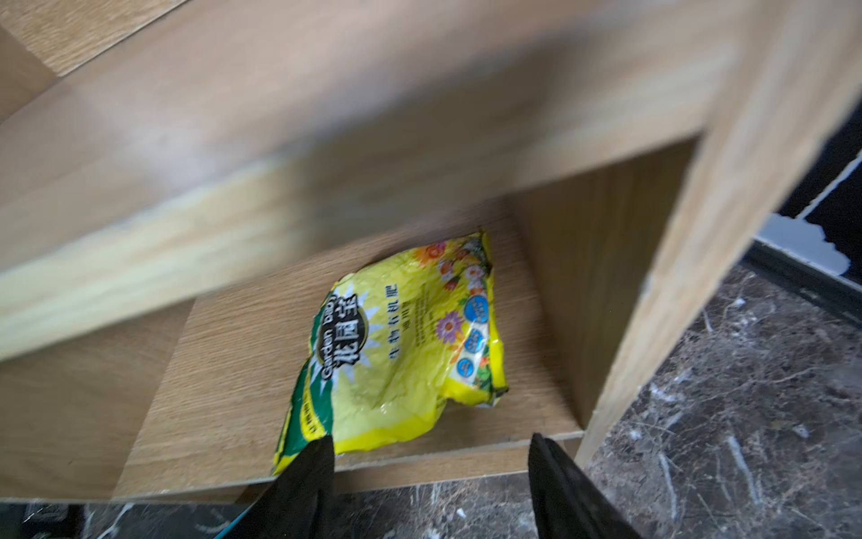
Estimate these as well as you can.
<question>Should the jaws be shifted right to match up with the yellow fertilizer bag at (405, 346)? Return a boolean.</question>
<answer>false</answer>
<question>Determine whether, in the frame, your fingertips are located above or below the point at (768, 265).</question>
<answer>below</answer>
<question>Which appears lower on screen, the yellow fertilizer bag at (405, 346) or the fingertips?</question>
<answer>the fingertips</answer>
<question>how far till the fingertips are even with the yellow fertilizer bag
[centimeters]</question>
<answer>5.8 centimeters</answer>
